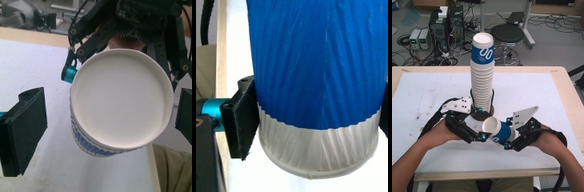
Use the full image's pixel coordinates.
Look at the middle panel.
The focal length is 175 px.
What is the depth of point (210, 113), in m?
0.081
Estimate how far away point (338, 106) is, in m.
0.070
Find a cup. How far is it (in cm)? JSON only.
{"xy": [321, 80], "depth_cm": 6.5}
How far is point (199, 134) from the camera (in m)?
0.063
